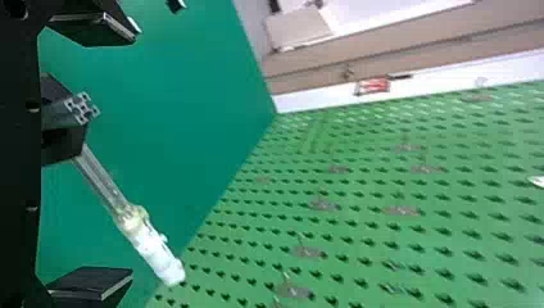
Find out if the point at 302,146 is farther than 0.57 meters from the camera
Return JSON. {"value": true}
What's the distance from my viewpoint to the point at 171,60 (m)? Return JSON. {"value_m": 0.823}
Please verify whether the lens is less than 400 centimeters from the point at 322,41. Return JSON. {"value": true}
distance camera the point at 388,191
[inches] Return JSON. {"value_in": 28.9}
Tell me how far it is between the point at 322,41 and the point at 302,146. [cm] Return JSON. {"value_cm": 158.5}
